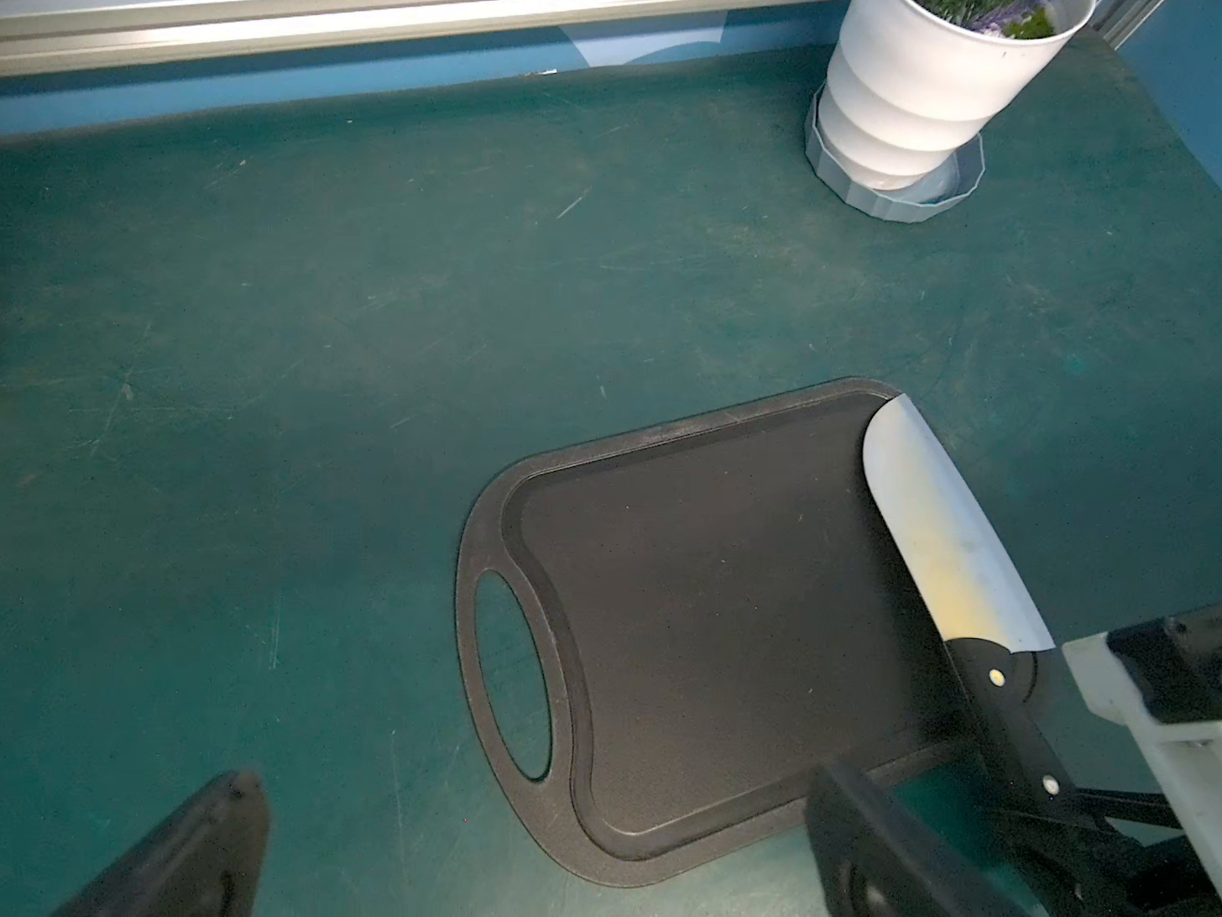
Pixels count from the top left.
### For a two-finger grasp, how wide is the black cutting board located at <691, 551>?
Close to 9.8 inches.

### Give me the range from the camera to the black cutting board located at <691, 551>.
Looks like 12.2 inches.

